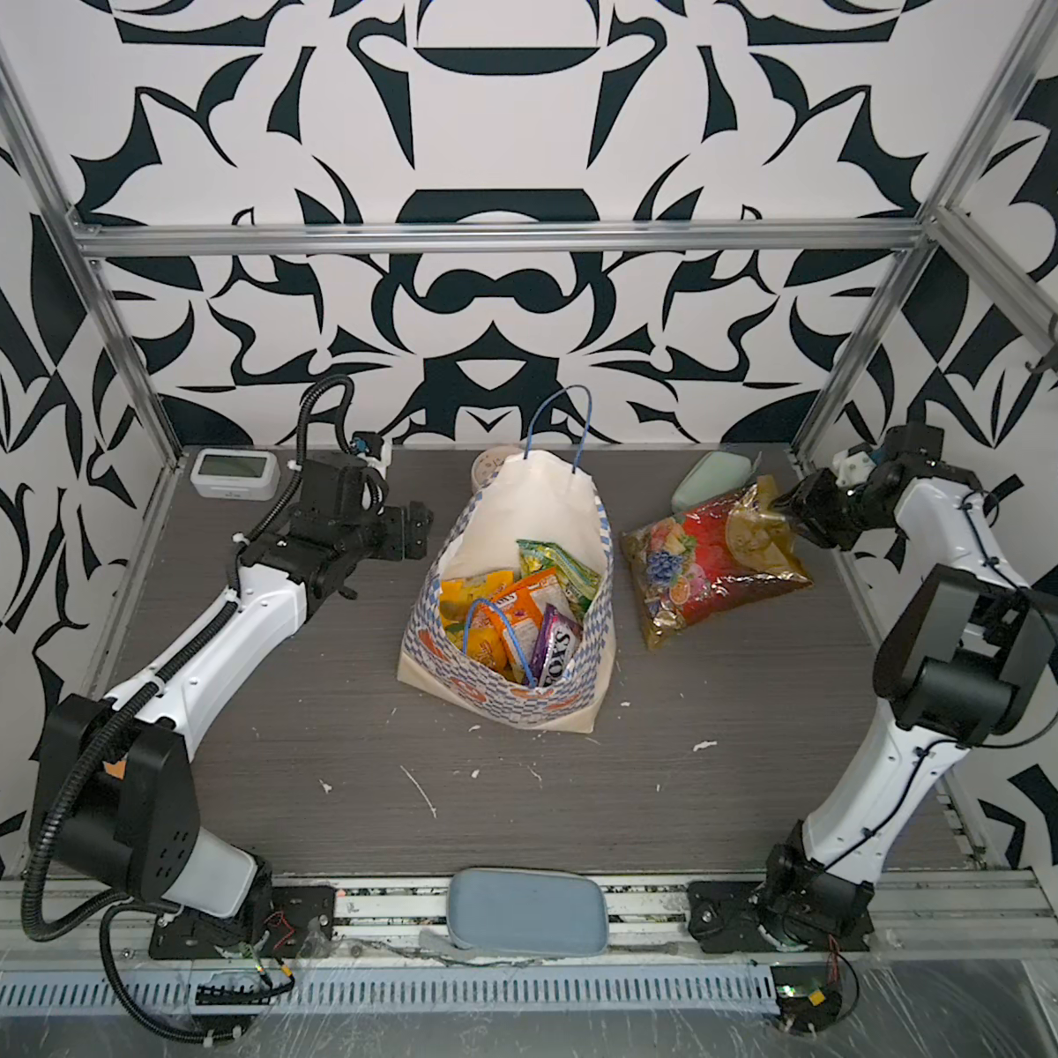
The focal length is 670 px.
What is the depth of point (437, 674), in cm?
87.6
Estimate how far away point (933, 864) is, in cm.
79.5
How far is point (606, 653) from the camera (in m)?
0.883
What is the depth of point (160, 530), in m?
1.183
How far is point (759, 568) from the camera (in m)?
0.908
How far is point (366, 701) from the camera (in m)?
0.933
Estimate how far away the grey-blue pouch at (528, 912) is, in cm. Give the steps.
Actual span ≈ 18.3 cm
Opposite edges: (444, 912), (611, 912)
Span in pixels = 611 - 444 = 167 px
Distance from the camera = focal length × actual span / span in pixels = 670 × 18.3 / 167 = 73.4 cm
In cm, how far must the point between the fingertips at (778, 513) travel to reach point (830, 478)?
10.7
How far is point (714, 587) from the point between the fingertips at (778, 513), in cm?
15.7
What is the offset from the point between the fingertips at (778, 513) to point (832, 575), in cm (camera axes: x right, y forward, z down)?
13.6, 10.3, 9.8
